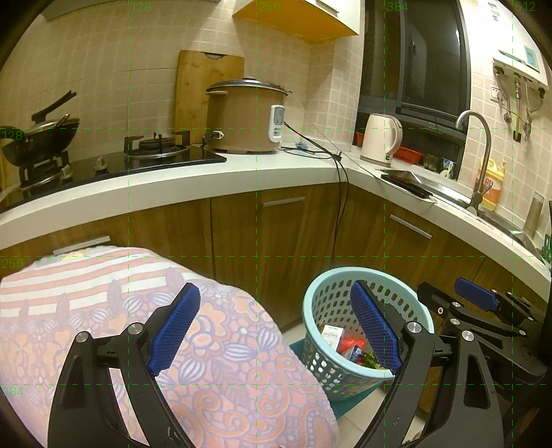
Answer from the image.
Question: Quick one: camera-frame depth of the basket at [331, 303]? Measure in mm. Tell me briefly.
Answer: Close to 466 millimetres.

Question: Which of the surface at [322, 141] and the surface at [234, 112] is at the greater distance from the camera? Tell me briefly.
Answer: The more distant is the surface at [322, 141].

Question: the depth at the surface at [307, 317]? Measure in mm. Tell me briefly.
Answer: The camera is 320 millimetres from the surface at [307, 317].

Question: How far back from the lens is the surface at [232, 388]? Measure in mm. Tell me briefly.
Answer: I'd say 165 millimetres.

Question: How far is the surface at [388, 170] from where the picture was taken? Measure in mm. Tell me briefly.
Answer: Roughly 742 millimetres.

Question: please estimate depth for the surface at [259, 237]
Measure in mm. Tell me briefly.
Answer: It's roughly 572 millimetres from the lens.

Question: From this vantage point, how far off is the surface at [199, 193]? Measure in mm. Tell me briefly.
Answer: 395 millimetres from the camera.

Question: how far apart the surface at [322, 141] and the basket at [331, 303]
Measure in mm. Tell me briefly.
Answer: My estimate is 912 millimetres.

